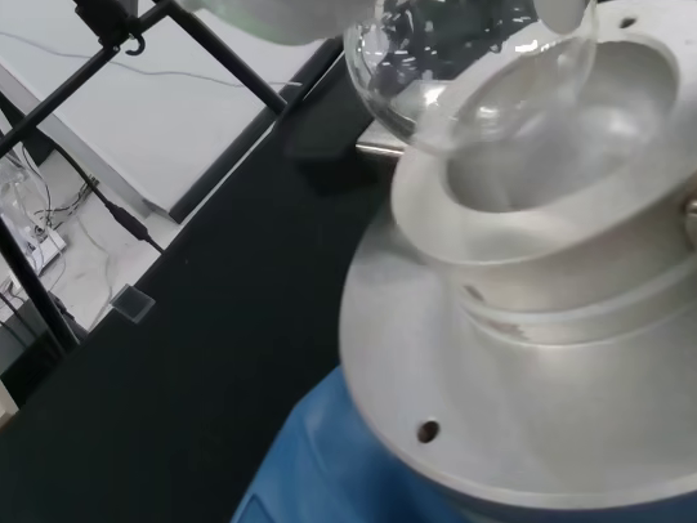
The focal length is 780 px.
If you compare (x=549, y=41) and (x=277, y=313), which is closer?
(x=549, y=41)

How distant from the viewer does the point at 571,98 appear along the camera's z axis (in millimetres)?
165

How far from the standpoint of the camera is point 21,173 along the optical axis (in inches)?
115.17

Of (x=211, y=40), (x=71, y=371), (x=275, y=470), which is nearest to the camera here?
(x=275, y=470)

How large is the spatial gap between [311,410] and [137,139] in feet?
6.938

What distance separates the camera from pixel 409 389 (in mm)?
175

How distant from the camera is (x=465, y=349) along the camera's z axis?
173 millimetres

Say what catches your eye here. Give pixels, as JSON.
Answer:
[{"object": "round-bottom flask", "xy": [472, 32]}]

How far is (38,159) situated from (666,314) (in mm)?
3099

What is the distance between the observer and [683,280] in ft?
0.469

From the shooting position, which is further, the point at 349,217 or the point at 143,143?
the point at 143,143

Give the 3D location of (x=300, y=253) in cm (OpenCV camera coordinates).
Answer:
(-2.6, -0.4, 42.1)

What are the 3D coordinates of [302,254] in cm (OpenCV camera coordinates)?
(-2.5, -0.4, 42.0)

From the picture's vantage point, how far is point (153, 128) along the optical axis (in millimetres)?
2229

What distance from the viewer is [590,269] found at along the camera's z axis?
0.142 meters

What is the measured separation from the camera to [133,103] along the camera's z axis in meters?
2.181

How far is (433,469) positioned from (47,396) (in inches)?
14.87

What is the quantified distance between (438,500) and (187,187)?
7.289 feet
